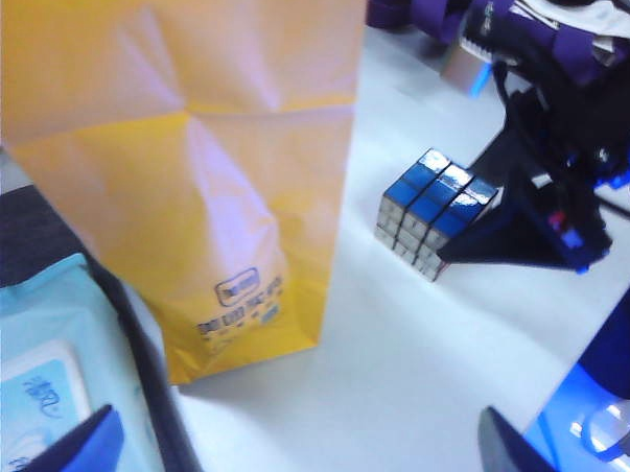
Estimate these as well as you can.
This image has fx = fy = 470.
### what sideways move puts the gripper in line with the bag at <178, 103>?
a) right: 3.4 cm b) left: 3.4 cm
b

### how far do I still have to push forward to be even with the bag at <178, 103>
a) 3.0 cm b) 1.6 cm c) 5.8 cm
c

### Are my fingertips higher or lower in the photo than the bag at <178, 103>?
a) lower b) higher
a

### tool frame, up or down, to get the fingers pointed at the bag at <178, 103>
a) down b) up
b

